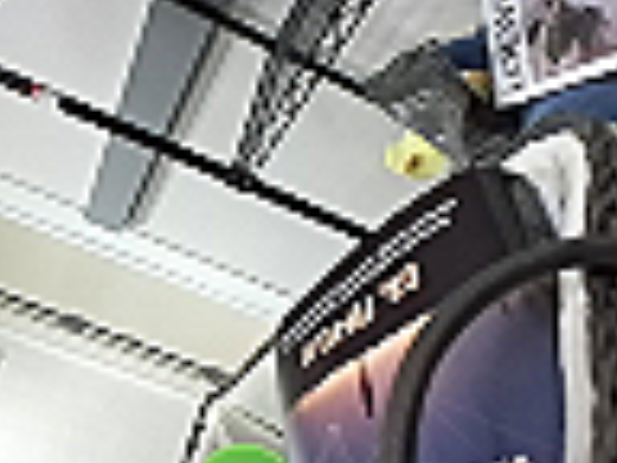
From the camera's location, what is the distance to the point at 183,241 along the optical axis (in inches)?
71.66

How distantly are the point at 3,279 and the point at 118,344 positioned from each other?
66.8cm

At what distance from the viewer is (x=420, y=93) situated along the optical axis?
2.779 ft

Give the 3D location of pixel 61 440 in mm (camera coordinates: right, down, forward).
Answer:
(-1228, 1037, 2758)

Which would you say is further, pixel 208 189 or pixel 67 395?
pixel 67 395

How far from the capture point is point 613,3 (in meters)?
0.625

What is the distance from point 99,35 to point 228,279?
957mm

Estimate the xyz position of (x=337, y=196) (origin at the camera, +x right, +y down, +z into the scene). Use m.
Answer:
(0.077, -0.095, 1.511)

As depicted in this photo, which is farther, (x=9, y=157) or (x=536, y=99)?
(x=9, y=157)

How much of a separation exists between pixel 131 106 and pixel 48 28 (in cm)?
23.5

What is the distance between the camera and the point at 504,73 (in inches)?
30.41

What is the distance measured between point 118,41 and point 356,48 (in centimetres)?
51.6

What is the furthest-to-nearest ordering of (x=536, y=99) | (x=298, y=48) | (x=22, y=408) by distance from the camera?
(x=22, y=408) > (x=298, y=48) > (x=536, y=99)

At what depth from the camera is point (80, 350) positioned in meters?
2.918

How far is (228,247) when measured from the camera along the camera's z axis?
180.5cm

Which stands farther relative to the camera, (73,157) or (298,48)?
(73,157)

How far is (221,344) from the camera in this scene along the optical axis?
317.9 cm

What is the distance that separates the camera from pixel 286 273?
187.3 centimetres

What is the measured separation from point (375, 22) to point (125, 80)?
0.597 m

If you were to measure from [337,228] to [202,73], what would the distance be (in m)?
0.533

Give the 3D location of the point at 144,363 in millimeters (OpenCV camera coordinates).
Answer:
(-882, 709, 3004)

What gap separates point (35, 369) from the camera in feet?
9.381

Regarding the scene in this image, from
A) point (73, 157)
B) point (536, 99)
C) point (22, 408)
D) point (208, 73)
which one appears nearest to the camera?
point (536, 99)
